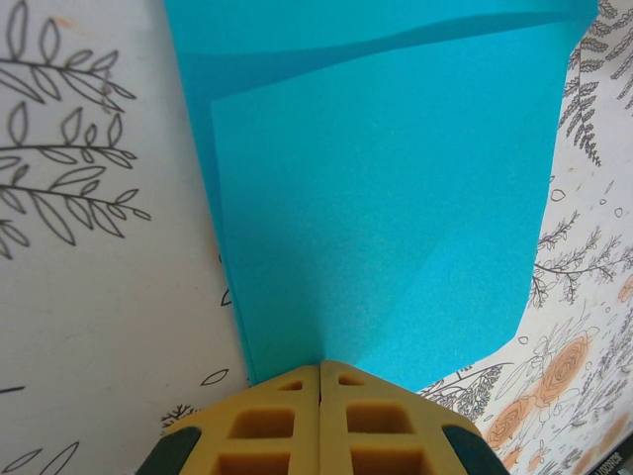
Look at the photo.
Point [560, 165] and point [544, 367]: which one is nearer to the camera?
point [560, 165]

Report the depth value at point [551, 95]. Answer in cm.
about 10.0 cm

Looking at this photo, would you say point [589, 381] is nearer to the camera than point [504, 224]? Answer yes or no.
no

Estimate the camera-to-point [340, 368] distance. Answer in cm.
about 8.6 cm

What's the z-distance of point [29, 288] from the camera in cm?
about 5.5 cm

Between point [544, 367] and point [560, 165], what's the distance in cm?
about 10.1 cm

